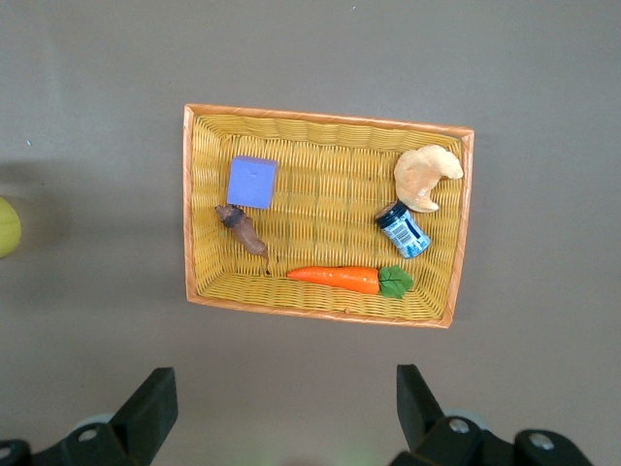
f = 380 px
- Gripper-frame vertical error to the purple block at 253,175? Give it in millimeters.
- Up 99 mm.
- In the gripper's frame, what is the left/right and up/down move toward the yellow wicker tray at 335,182? Give it in millimeters.
- Right 49 mm and up 91 mm.
- What is the forward (approach-axis) distance from the jaw tips to the purple block at 253,175? Give it in millimeters.
- 365 mm.
- Horizontal alignment with the carrot at 391,282 requires moving which way, left or right?
- Right.
- Looking down from my wrist, is the purple block at 253,175 off to my left? Write 1 for yes and 0 for no.
- 1
